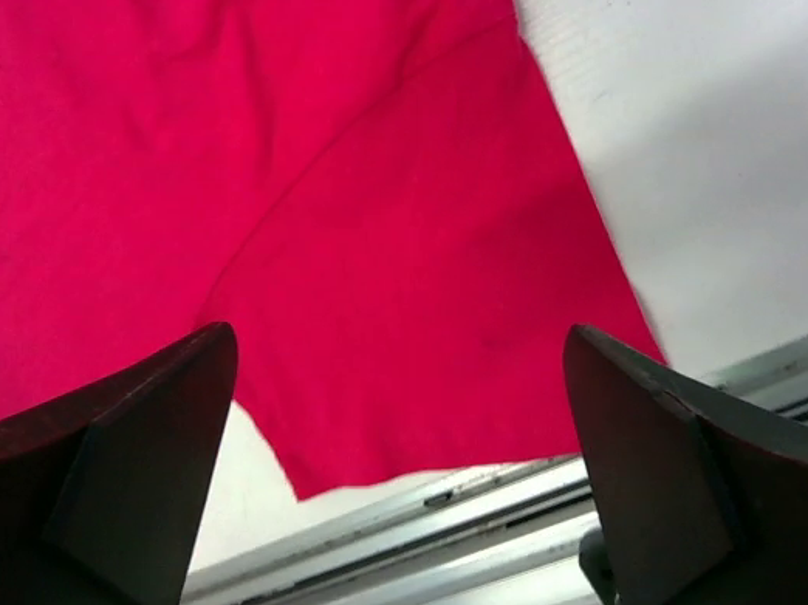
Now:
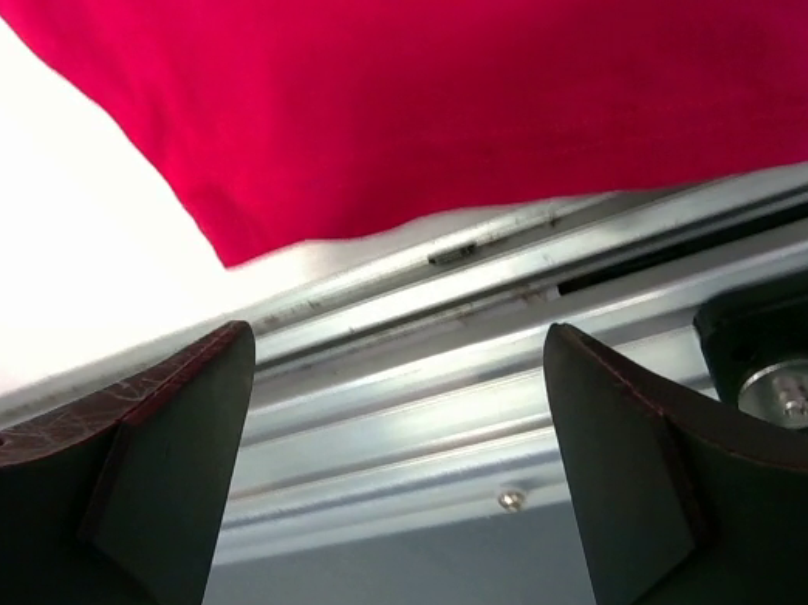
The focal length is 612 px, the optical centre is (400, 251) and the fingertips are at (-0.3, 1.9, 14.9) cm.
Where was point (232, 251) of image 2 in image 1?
[303, 490]
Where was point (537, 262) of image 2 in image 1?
[490, 506]
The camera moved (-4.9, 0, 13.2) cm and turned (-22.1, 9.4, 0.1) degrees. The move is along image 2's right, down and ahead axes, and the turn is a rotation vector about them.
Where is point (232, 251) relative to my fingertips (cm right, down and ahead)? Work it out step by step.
In image 1: (303, 490)
Lens distortion: small
Without the rotation = (303, 490) rotated by (22.1, -9.4, -0.1) degrees = (206, 247)
Disparity in x = 206 - 232 = -26 px
Pixels from centre = 206 - 400 = -194 px
Depth = (focal length * move right - pixels from centre * move ahead) / disparity = (612 * (-4.9) - (-194) * 13.2) / (-26) = (-2998.8 - (-2560.8)) / (-26) = -438 / (-26) = 16.8 cm
Right of the camera = (x - centre x) * depth / focal length = (232 - 400) * 16.8 / 612 = -4.6 cm
Down from the camera = (y - centre y) * depth / focal length = (251 - 251) * 16.8 / 612 = 0.0 cm
From the fingertips = (right, down, depth) - fingertips = (-4.6, 0.0, 16.8) - (-0.3, 1.9, 14.9) = (-4.3, -1.9, 1.9) cm
Would the fingertips close on that exact spot? no
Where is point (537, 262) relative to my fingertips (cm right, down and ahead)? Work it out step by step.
In image 1: (490, 506)
Lens distortion: small
Without the rotation = (490, 506) rotated by (22.1, -9.4, -0.1) degrees = (385, 255)
Disparity in x = 385 - 537 = -152 px
Pixels from centre = 385 - 400 = -15 px
Depth = (focal length * move right - pixels from centre * move ahead) / disparity = (612 * (-4.9) - (-15) * 13.2) / (-152) = (-2998.8 - (-198)) / (-152) = -2800.8 / (-152) = 18.4 cm
Right of the camera = (x - centre x) * depth / focal length = (537 - 400) * 18.4 / 612 = 4.1 cm
Down from the camera = (y - centre y) * depth / focal length = (262 - 251) * 18.4 / 612 = 0.3 cm
From the fingertips = (right, down, depth) - fingertips = (4.1, 0.3, 18.4) - (-0.3, 1.9, 14.9) = (4.4, -1.6, 3.5) cm
Would the fingertips close on that exact spot? no
